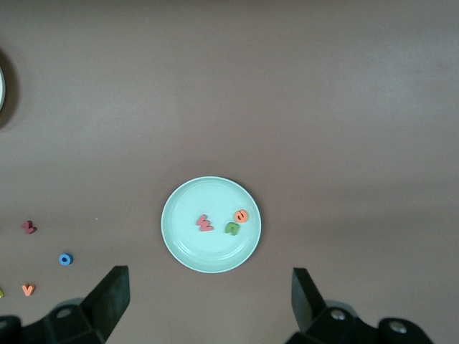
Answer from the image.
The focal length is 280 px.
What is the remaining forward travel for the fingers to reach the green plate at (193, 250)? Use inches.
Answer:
15.7 in
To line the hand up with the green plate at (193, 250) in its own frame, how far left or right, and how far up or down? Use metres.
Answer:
0.064 m to the left, then 0.148 m down
